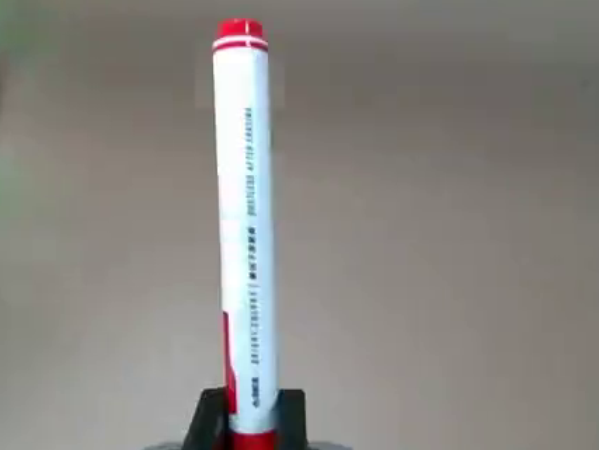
Q1. How far away does point 448,168 sit from the point where this was shot, in inches? Don't use digits.
A1. Twenty inches.

Q2. How do point 326,349 and point 222,56 compare, which is closer to the camera?
A2. Point 222,56.

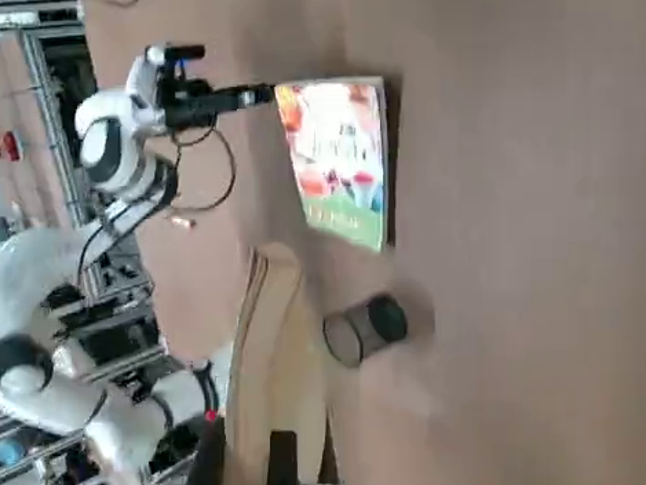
Q3. How far away does point 464,365 sit from the point where this was shot, in inches? Don't use digits.
A3. Twenty-nine inches.

Q4. How do point 573,420 and point 255,19 compare, which is closer to the camera?
A4. Point 573,420.

